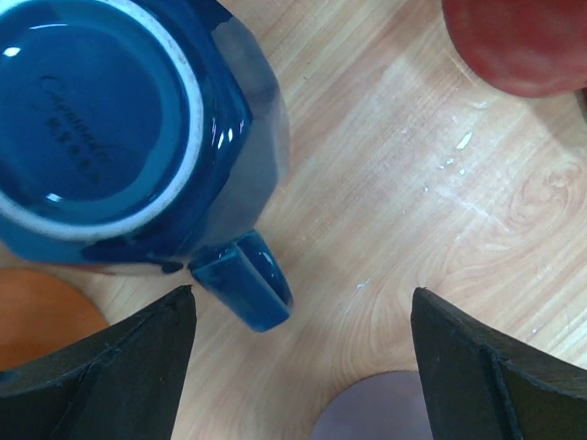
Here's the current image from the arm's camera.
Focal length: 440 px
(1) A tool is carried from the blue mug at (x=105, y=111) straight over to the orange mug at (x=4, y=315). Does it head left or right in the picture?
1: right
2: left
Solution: 2: left
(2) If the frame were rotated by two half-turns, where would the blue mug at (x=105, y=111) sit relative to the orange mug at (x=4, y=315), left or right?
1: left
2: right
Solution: 2: right
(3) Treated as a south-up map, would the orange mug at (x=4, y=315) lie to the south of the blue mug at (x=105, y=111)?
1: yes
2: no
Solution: 2: no
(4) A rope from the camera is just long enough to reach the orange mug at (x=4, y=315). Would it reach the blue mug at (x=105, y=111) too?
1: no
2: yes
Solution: 2: yes
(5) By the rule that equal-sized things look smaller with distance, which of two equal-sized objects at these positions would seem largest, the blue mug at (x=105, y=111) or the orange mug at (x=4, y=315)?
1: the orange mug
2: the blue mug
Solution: 2: the blue mug
